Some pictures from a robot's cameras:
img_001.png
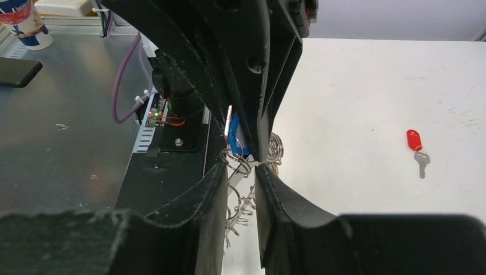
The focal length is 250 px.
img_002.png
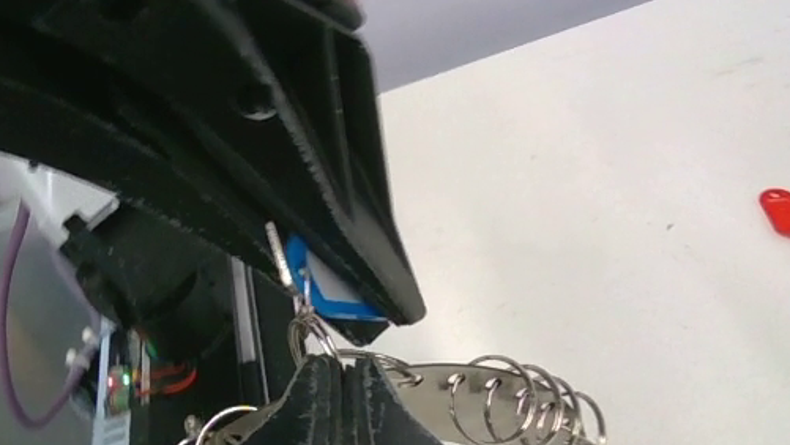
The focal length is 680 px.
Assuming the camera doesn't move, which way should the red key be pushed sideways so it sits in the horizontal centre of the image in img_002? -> Left.
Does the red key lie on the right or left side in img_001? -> Right.
